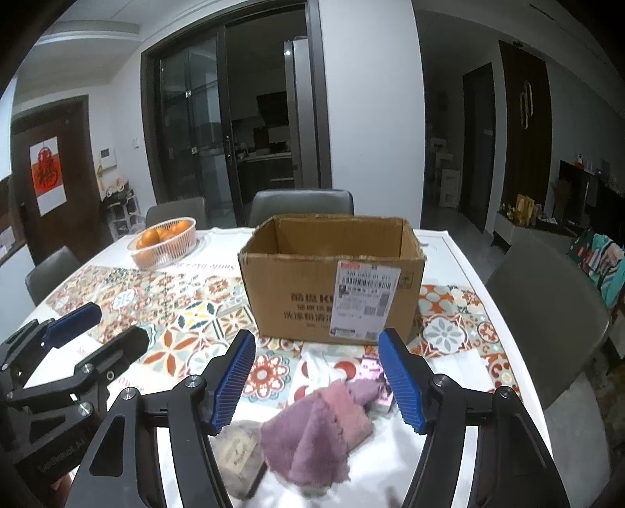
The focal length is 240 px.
Operator: Do you know how wide the paper label at (365, 288) is in millimeters? Just the number.
Robot: 74
Operator: Which one is less deep in the scene, the brown cardboard box or the purple-pink fleece cloth?
Robot: purple-pink fleece cloth
Operator: I'd like the distance from the camera to the paper label at (365, 288). Give it in millimeters. Just the number.
Robot: 287
